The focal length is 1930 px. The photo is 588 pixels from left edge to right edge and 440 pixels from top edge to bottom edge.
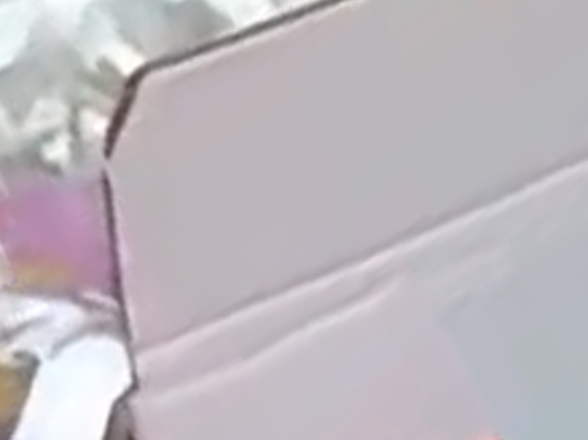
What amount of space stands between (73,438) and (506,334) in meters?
0.11

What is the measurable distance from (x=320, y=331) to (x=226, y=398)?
0.080 ft

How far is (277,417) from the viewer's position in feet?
1.39

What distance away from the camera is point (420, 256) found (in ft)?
1.36

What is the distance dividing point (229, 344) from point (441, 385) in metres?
0.06

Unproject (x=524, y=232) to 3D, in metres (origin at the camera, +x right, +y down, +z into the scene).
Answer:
(0.051, 0.003, 0.428)

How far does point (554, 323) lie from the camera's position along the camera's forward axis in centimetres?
45.1

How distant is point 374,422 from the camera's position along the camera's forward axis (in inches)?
17.23

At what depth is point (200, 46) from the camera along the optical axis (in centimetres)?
34.7

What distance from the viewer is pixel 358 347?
1.382 feet

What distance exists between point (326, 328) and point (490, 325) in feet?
0.15

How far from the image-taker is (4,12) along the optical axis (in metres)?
0.36

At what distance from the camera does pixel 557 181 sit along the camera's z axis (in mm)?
423

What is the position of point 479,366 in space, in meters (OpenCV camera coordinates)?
(0.043, 0.034, 0.447)

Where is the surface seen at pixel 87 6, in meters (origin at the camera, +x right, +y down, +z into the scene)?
(-0.035, -0.037, 0.337)

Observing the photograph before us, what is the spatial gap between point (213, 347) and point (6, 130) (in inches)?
2.45
